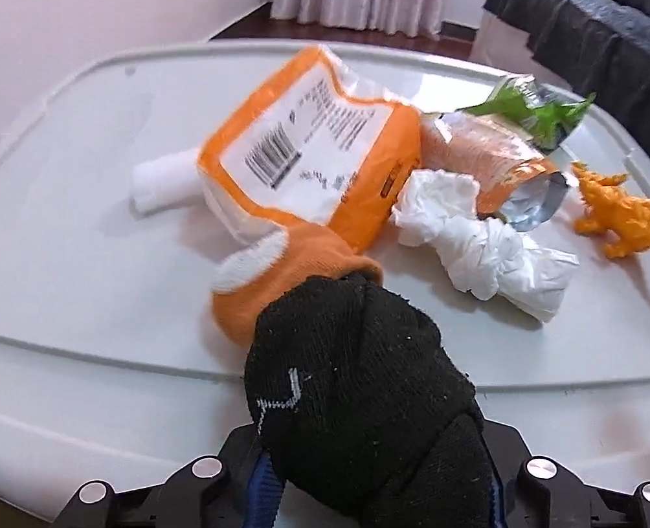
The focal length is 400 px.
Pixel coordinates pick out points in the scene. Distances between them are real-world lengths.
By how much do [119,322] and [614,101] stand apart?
0.561 metres

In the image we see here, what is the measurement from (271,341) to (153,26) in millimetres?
1131

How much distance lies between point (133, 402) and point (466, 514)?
12.3 centimetres

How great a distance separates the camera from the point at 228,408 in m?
0.136

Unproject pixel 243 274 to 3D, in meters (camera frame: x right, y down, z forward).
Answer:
(-0.027, 0.003, 0.132)

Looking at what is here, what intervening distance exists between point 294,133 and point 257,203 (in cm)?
4.4

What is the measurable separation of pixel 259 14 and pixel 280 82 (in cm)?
180.3

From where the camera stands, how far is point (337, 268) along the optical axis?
12.6cm

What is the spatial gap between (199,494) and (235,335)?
63 millimetres

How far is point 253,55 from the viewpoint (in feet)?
1.232

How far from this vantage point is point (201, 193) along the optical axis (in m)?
0.214

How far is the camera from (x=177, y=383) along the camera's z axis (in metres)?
0.141

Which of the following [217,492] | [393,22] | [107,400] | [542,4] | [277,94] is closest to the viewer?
[217,492]

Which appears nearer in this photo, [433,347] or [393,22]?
[433,347]

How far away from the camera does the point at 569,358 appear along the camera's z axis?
15.3 cm

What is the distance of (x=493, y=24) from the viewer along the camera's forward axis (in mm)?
1035

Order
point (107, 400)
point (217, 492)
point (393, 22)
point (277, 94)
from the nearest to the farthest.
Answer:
1. point (217, 492)
2. point (107, 400)
3. point (277, 94)
4. point (393, 22)

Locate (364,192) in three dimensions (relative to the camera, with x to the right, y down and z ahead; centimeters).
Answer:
(1.7, -3.3, 18.0)

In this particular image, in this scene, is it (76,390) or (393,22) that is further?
(393,22)

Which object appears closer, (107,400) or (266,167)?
(107,400)

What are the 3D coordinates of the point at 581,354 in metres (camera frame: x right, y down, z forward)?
(0.118, 0.041, 0.154)

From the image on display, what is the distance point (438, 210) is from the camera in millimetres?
167

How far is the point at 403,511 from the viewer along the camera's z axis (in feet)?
0.228
